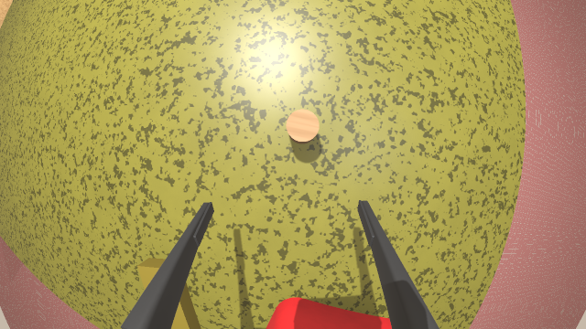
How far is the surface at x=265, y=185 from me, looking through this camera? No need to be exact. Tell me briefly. 22cm.
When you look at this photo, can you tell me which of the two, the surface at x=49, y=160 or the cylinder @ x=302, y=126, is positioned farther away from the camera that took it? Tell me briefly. The surface at x=49, y=160, I'd say.
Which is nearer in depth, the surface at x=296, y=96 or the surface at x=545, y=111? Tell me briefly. Pretty sure it's the surface at x=296, y=96.
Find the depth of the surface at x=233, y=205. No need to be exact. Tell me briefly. 22cm.
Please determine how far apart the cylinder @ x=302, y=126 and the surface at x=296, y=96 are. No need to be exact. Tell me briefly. It's about 5cm.
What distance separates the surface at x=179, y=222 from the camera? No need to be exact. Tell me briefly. It's roughly 22cm from the lens.
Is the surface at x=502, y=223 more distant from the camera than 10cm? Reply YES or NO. YES
